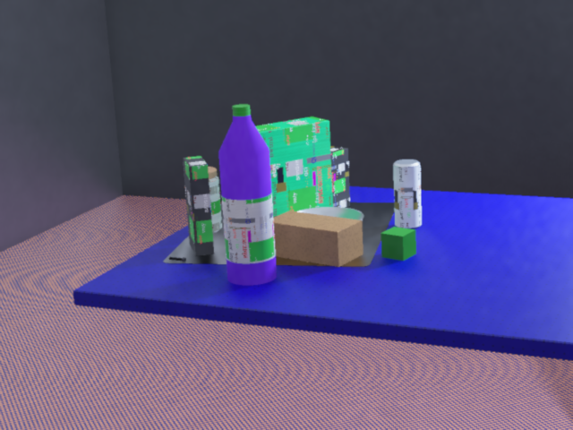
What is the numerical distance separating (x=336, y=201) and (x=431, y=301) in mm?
596

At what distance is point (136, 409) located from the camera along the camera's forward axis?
3.706 m

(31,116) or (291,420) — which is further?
(31,116)

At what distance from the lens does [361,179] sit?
19.125 ft

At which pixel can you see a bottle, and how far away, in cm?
(247, 202), 196.3 cm

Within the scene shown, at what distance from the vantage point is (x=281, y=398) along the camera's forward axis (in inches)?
146.99

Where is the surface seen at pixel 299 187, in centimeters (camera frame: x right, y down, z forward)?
(2.6, -5.6, 232.2)

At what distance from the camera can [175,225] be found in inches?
228.65

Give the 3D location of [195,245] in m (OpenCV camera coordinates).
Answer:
(-0.173, 0.057, 2.174)

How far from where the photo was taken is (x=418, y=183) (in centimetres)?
226.0

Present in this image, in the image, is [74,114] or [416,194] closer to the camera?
[416,194]

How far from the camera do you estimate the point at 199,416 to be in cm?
363.6

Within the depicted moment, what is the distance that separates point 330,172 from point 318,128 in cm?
9.9

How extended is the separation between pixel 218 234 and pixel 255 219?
356mm

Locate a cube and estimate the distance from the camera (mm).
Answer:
(398,244), 2086 mm

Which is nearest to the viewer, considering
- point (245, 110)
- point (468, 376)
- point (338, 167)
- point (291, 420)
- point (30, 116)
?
point (245, 110)

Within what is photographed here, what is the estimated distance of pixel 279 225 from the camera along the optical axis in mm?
2125

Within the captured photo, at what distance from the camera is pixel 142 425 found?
141.30 inches

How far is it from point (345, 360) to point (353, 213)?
5.810 feet
